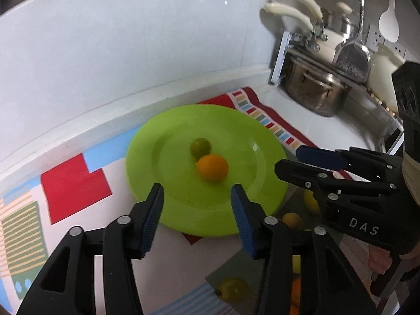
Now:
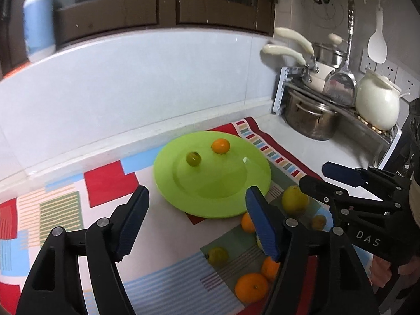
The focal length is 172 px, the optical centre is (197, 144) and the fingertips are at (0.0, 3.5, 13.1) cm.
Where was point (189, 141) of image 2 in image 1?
[174, 119]
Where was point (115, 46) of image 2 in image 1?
out of view
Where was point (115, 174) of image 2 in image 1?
[77, 174]
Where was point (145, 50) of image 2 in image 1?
out of view
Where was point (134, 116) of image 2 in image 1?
[96, 90]
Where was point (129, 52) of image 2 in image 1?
[88, 0]
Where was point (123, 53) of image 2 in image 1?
[78, 2]
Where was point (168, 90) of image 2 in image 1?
[142, 51]
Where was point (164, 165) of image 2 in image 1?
[142, 157]
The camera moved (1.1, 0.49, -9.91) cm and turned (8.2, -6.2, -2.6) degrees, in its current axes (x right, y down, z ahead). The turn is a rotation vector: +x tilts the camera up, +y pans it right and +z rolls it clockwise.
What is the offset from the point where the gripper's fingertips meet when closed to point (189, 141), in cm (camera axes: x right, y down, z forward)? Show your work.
Match in image 1: (174, 119)
Lens distortion: small
Without the rotation = (174, 119) rotated by (-8.2, 6.2, 2.6) degrees = (193, 143)
Disparity in x = 193 - 189 = 4 px, too small to triangulate
Depth ~ 38.0 cm
Right of the camera = (x - centre x) * depth / focal length = (189 - 197) * 38.0 / 172 = -1.8 cm
Down from the camera = (y - centre y) * depth / focal length = (141 - 144) * 38.0 / 172 = -0.7 cm
From the fingertips = (right, down, depth) - fingertips = (-1.8, -0.7, 38.0) - (0.0, 3.5, 13.1) = (-1.8, -4.2, 24.9) cm
Is that point where the fingertips would close? no
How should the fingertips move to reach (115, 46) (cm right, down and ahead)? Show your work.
Match in image 1: out of view, so can't triangulate
Depth ~ 23.1 cm
Right of the camera ~ -13.6 cm
Down from the camera ~ -16.3 cm
From the fingertips = (right, down, depth) - fingertips = (-13.6, -16.3, 23.1) - (0.0, 3.5, 13.1) = (-13.6, -19.8, 10.0) cm
Is that point where the fingertips would close? no
